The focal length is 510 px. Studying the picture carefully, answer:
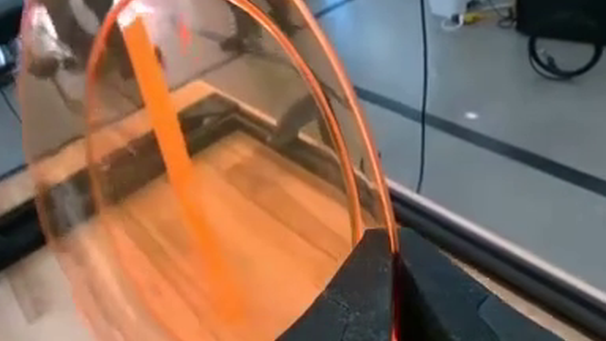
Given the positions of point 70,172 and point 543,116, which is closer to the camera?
point 70,172

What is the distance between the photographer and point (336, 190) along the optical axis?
5.14 inches

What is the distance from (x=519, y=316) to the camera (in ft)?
0.217

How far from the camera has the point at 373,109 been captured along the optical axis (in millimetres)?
2176

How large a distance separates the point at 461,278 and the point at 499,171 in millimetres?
1731

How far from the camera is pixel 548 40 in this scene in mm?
2225

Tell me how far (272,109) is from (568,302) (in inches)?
11.80

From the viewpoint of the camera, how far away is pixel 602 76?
1.957 m

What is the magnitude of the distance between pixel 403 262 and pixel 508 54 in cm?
242.5

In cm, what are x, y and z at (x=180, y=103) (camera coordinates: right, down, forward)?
(-3.9, -2.2, 16.7)

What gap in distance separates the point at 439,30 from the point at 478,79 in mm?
565

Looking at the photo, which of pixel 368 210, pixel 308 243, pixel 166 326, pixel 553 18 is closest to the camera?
pixel 368 210

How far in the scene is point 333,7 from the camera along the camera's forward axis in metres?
3.185

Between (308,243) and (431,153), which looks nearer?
(308,243)

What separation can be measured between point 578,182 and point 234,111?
5.471 feet

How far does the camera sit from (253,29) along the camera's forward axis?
13.6 cm

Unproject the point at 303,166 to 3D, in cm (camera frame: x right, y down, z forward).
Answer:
(0.1, -0.1, 14.0)

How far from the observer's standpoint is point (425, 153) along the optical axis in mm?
1860

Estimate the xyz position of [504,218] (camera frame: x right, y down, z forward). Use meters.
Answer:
(0.618, 0.147, 1.522)

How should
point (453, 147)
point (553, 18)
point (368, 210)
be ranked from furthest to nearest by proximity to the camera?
point (553, 18), point (453, 147), point (368, 210)

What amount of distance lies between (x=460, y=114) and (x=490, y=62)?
0.433 meters

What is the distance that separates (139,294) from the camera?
19.0cm
